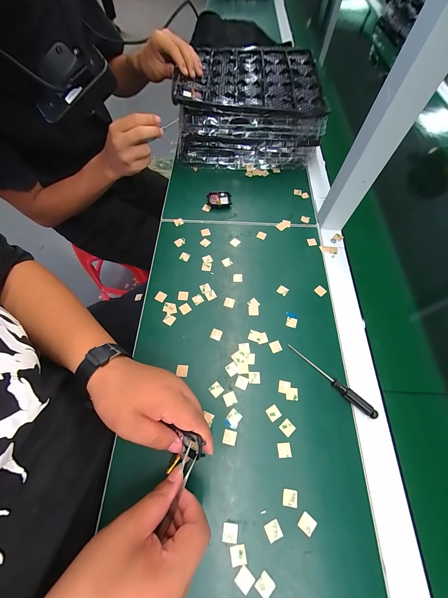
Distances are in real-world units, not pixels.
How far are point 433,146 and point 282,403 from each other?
1.41 meters

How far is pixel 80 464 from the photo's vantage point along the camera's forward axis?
0.798 ft

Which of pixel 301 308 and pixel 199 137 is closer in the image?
pixel 301 308

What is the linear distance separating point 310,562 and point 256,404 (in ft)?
0.51

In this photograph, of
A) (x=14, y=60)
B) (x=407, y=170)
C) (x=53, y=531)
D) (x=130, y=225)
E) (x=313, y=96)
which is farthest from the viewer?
(x=407, y=170)

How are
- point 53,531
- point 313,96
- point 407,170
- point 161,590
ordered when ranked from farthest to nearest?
point 407,170 > point 313,96 > point 53,531 > point 161,590

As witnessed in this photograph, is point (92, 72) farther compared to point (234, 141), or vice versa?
point (234, 141)

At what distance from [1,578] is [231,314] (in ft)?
1.02

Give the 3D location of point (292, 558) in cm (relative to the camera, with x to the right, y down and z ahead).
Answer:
(7.1, 26.8, 23.9)

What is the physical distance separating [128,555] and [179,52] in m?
0.71

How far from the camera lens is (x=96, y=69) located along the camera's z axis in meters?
0.28

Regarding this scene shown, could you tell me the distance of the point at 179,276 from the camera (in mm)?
388

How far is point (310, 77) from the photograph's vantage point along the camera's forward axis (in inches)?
19.06

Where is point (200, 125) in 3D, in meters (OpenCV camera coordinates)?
(-0.045, -0.336, 0.447)

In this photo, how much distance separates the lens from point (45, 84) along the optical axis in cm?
27.6

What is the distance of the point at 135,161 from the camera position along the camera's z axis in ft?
1.46

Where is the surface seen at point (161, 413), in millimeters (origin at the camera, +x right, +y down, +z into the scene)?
(-63, 115, 231)

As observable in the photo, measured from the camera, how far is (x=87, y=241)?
0.70 m

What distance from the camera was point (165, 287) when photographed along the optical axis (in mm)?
377

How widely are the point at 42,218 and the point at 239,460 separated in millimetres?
660

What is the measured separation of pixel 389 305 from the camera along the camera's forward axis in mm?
771

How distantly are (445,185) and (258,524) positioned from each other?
4.771 feet

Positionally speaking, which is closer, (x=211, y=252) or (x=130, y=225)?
(x=211, y=252)
